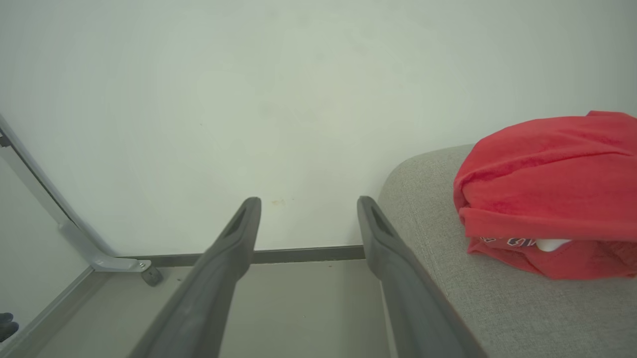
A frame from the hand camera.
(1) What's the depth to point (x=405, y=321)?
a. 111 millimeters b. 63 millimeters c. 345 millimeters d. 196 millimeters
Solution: b
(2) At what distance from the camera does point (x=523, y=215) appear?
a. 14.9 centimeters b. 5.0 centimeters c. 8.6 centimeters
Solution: a
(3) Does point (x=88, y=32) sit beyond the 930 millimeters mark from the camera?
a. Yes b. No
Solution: b
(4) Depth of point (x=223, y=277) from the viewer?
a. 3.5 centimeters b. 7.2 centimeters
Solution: b
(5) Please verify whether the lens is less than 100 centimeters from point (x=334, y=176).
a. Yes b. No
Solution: a
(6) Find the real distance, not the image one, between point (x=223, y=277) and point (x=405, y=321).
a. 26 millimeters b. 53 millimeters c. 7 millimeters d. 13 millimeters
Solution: b
